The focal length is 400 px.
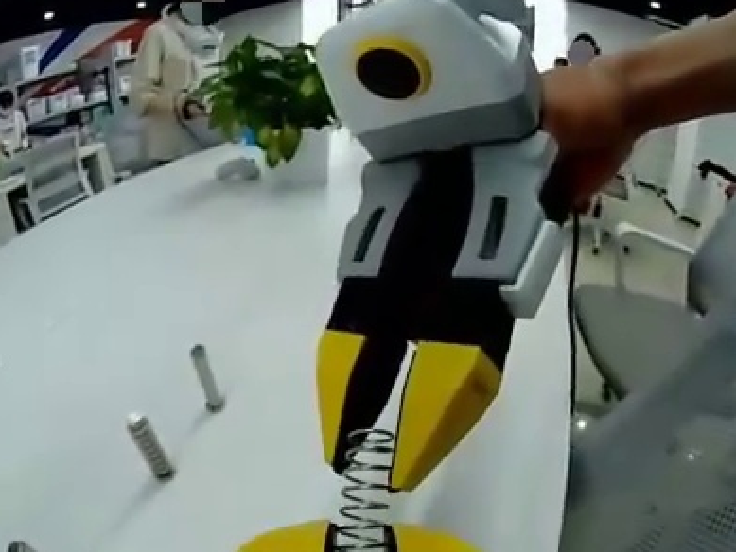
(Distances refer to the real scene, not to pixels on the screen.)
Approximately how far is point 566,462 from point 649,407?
0.250 feet

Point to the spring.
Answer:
(364, 501)

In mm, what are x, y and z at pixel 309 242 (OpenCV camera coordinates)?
(-83, -48, 566)

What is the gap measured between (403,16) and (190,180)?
999mm

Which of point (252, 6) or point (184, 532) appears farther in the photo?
point (252, 6)

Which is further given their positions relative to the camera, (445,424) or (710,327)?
(710,327)

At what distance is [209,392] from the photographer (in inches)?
11.04

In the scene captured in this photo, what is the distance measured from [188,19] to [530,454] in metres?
1.841

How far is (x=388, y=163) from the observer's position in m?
0.172

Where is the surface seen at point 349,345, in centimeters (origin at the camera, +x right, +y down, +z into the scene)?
(-0.7, 2.4, 13.5)

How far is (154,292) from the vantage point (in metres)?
0.456

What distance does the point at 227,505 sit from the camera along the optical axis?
0.703 ft

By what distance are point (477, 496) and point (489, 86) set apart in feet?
0.759

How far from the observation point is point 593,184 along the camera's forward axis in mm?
184

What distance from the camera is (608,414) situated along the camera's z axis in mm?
248

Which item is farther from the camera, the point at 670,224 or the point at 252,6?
the point at 252,6

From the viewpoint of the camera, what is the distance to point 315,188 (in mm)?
816

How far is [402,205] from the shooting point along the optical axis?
6.20 inches
